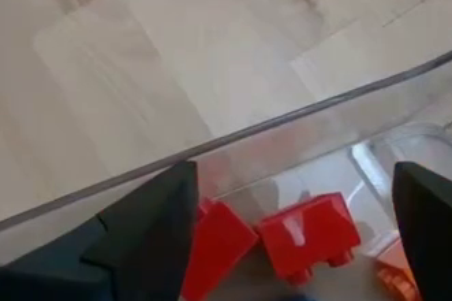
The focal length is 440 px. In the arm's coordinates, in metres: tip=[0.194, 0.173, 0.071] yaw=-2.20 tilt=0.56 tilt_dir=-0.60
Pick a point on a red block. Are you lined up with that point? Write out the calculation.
Red block: pixel (310, 236)
Going straight down, the gripper lands at: (281, 183)
Error right in the picture ~ 0.009 m
Error up in the picture ~ -0.019 m
Picture right, in the arm's axes = (cos(yaw), sin(yaw)) = (cos(-2.20), sin(-2.20)) = (-0.589, -0.808)
Picture up, in the arm's axes = (-sin(yaw), cos(yaw)) = (0.808, -0.589)
Move = error right * picture right + error up * picture up = 0.009 * (-0.589, -0.808) + (-0.019) * (0.808, -0.589) = (-0.021, 0.004) m
New position = tip + move = (0.194, 0.173) + (-0.021, 0.004) = (0.173, 0.177) m
Length of the move = sqrt((-0.021)**2 + 0.004**2) = 0.021 m
Lined up (within 0.02 m)? 0.021 >= 0.02, so no
